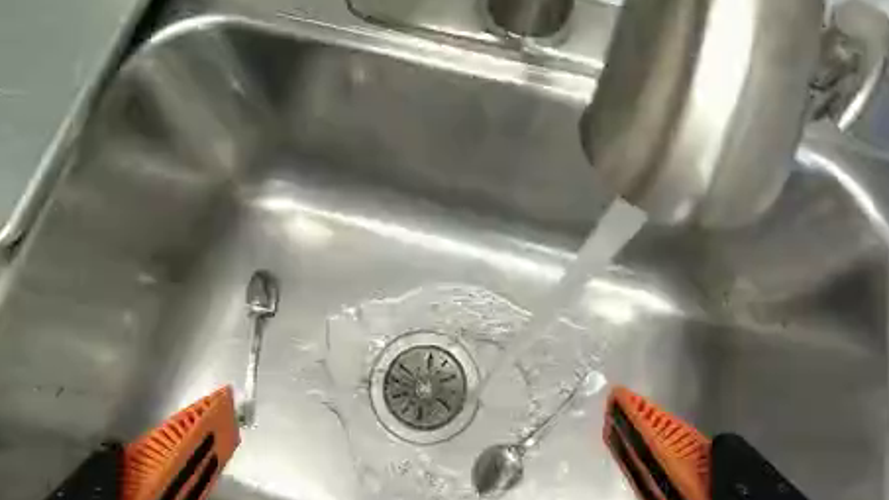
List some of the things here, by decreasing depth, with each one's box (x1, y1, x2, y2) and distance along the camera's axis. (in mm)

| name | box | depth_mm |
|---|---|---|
| silver spoon | [237, 271, 279, 427] | 489 |
| silver spoon | [471, 376, 587, 498] | 463 |

